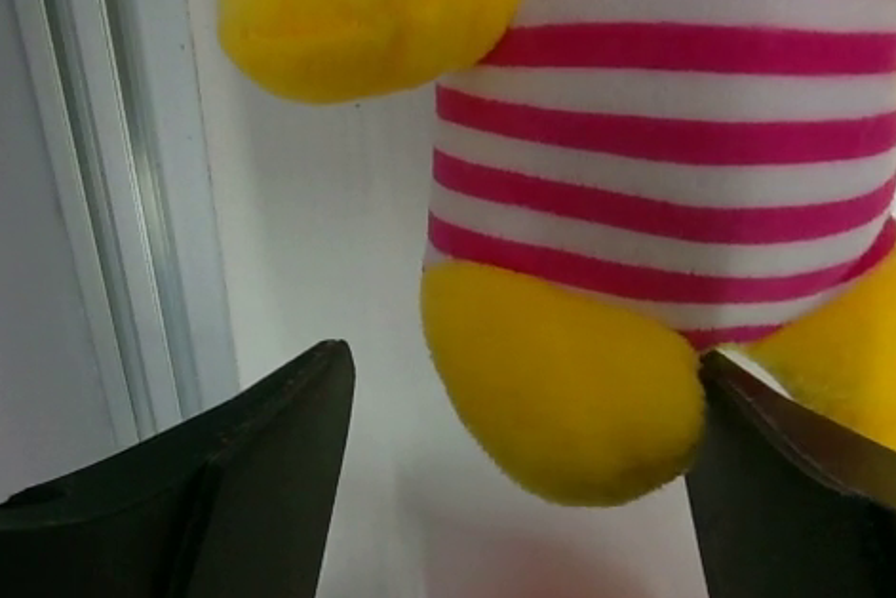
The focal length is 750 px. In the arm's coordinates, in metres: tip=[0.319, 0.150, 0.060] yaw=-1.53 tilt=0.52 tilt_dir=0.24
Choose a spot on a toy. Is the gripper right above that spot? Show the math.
Toy: at (670, 6)
Spot straight below the gripper: (530, 277)
Gap right in the image ≈ 0.025 m
Gap up in the image ≈ 0.067 m
Image right, in the arm's axes = (cos(yaw), sin(yaw)) = (cos(-1.53), sin(-1.53)) = (0.041, -0.999)
Image up, in the arm's axes = (-sin(yaw), cos(yaw)) = (0.999, 0.041)
Move = gap right × image right + gap up × image up = 0.025 × (0.041, -0.999) + 0.067 × (0.999, 0.041) = (0.068, -0.022) m
New position = tip + move = (0.319, 0.150) + (0.068, -0.022) = (0.387, 0.128) m
Length of the move = √(0.068² + (-0.022)²) = 0.071 m
Lined up (within 0.02 m)? 0.071 ≥ 0.02, so no
